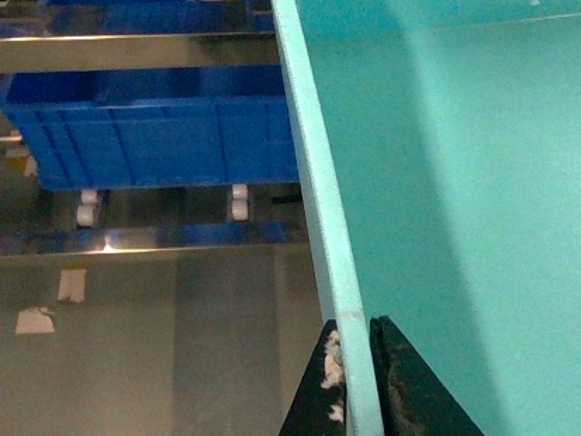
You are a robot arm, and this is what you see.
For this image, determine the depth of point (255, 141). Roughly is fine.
~79 cm
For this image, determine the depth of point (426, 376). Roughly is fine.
~8 cm
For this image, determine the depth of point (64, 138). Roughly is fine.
~78 cm
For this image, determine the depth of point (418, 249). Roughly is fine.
~18 cm
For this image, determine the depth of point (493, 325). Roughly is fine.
~17 cm
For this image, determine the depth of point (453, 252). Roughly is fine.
~18 cm
